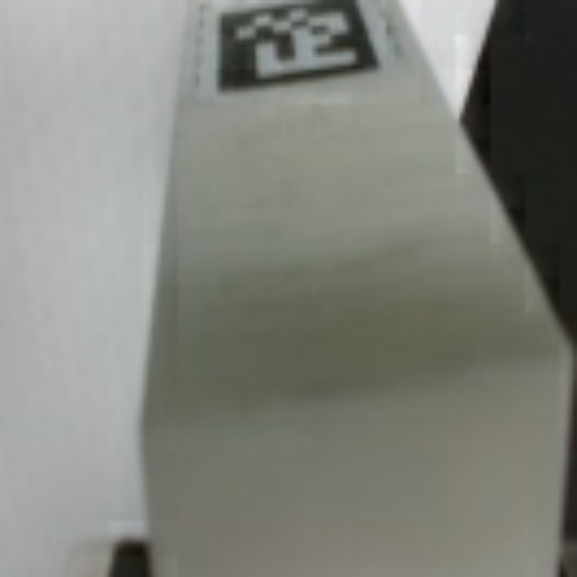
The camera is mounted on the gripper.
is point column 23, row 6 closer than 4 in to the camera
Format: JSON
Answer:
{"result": false}
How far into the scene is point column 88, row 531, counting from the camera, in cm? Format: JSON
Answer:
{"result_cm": 20}
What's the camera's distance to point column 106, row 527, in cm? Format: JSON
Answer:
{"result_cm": 20}
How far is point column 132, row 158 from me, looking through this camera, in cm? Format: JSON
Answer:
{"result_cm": 18}
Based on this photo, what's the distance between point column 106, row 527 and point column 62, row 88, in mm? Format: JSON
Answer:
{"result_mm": 75}
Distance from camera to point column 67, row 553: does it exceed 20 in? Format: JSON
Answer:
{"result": false}
